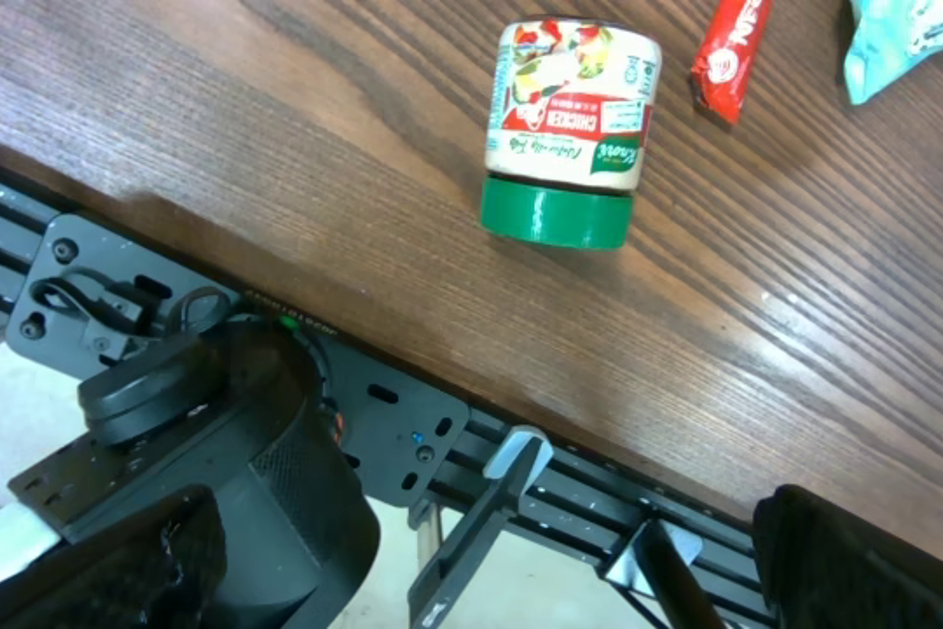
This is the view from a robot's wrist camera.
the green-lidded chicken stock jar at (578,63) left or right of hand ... Right
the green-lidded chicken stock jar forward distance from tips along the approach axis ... 15.6 cm
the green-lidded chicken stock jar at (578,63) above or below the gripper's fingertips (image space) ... Above
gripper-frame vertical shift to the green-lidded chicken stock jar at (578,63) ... 6.4 cm up
